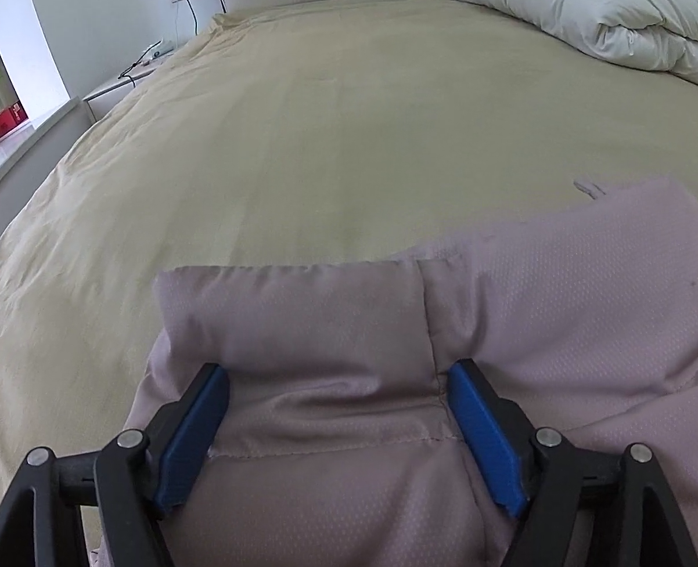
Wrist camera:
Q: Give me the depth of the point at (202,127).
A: Around 33.3 cm.
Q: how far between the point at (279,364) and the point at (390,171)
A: Around 16.6 cm.
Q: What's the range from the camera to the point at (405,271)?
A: Around 13.1 cm.
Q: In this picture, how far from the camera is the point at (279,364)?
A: Around 11.7 cm.
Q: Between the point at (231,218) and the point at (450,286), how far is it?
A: Around 15.4 cm.
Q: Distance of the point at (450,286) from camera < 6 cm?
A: No.
